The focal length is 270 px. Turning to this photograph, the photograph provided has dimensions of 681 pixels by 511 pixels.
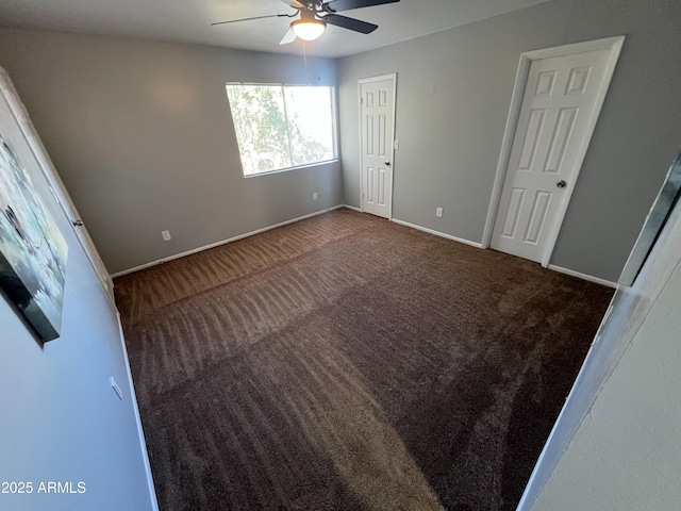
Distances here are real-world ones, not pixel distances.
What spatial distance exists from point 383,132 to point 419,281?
2371 mm

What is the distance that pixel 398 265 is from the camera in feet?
10.1

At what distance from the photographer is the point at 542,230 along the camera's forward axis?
2.87 m

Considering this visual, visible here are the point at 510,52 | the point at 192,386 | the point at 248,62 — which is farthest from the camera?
the point at 248,62

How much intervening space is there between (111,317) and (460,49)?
4.10 m

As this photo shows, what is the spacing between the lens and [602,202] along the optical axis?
2410mm

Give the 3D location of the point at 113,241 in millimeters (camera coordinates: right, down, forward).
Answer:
(-2541, -161, 3016)

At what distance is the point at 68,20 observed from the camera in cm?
211

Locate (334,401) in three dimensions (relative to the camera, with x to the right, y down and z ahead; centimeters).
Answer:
(-4, 90, 165)

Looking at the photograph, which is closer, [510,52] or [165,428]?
[165,428]

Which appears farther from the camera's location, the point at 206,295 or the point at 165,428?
the point at 206,295

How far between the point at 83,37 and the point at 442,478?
14.0ft

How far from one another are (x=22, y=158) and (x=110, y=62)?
1.73 m

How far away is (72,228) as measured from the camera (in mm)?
2057

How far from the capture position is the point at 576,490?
1.76 feet

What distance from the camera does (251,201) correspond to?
3.94 metres

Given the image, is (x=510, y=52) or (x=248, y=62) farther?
(x=248, y=62)

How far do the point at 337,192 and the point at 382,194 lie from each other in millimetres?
971

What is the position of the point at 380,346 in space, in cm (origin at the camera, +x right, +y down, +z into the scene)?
(30, 68, 202)

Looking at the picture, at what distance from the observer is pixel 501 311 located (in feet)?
7.55

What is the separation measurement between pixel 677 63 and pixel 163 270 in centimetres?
490

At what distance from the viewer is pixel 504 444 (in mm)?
1410

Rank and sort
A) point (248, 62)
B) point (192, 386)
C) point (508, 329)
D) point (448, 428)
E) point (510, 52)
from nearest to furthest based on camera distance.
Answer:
point (448, 428) → point (192, 386) → point (508, 329) → point (510, 52) → point (248, 62)
